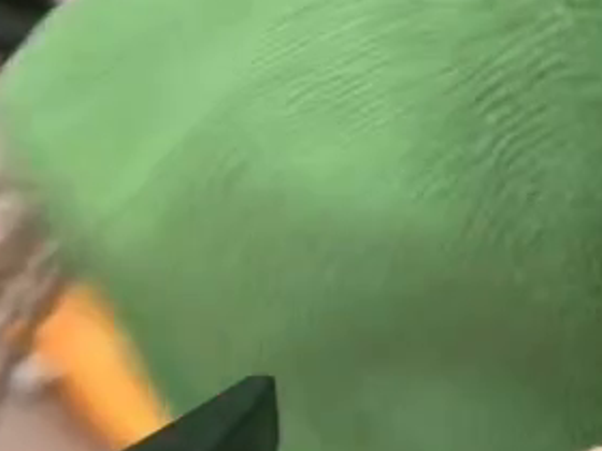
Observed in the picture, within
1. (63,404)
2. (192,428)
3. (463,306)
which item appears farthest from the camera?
(63,404)

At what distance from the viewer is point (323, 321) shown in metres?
0.117

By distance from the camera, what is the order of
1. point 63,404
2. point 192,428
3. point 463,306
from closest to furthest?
point 192,428, point 463,306, point 63,404

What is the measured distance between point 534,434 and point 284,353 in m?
0.046

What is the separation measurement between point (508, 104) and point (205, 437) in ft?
0.195

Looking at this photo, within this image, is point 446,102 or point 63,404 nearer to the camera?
point 446,102

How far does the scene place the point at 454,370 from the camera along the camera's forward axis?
11.3cm

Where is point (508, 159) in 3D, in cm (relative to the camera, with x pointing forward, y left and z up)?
(9.7, -3.0, 0.9)

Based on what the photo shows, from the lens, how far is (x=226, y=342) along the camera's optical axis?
0.424ft

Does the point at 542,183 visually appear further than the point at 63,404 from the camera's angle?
No

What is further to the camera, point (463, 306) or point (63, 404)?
point (63, 404)

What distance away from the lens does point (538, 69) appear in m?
0.093

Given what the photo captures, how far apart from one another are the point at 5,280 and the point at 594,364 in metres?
0.323

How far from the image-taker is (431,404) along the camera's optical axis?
0.118 meters

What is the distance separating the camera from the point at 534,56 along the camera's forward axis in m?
0.093

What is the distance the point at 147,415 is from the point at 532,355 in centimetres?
24.2

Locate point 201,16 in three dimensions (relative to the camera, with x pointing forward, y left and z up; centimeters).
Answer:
(12.6, 1.6, 3.6)

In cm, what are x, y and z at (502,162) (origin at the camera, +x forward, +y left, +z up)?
(9.8, -2.9, 0.9)

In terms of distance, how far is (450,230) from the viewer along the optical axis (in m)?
0.103

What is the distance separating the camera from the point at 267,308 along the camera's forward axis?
0.400 ft

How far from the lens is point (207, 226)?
0.406ft

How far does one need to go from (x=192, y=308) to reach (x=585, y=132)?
0.246 feet
